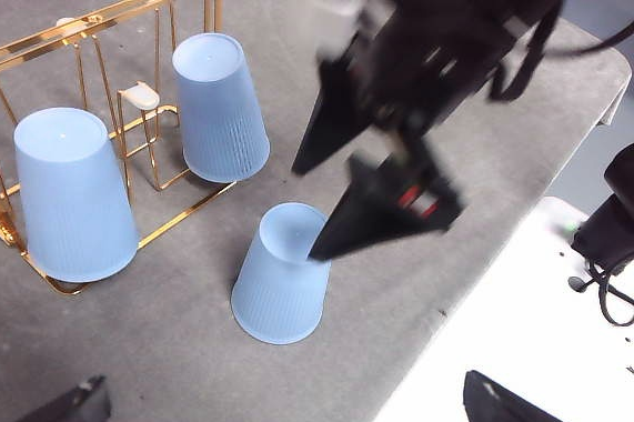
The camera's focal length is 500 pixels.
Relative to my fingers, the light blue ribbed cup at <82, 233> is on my left.
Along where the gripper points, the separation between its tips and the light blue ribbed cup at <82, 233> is 238 millimeters.
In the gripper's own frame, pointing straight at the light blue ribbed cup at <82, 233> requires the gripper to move down.
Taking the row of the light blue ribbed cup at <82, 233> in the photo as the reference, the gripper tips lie below it.
